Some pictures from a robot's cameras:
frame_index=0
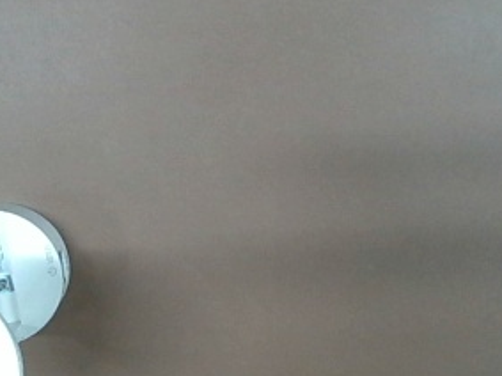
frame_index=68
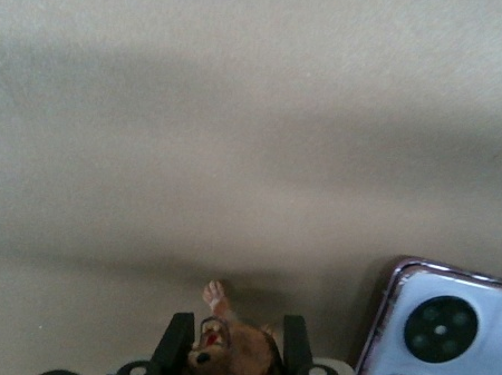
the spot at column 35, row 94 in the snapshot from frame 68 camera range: 16.4cm
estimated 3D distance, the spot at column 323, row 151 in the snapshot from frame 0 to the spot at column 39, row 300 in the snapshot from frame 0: 27.5cm
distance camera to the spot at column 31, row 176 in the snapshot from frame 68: 17.2cm
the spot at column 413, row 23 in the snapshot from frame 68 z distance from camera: 15.8cm
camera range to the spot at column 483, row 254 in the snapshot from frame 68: 18.2cm
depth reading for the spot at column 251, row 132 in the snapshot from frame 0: 59.9cm
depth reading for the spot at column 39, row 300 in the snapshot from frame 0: 56.8cm
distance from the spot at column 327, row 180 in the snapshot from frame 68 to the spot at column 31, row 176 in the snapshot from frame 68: 11.7cm
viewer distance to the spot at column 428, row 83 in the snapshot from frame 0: 61.0cm
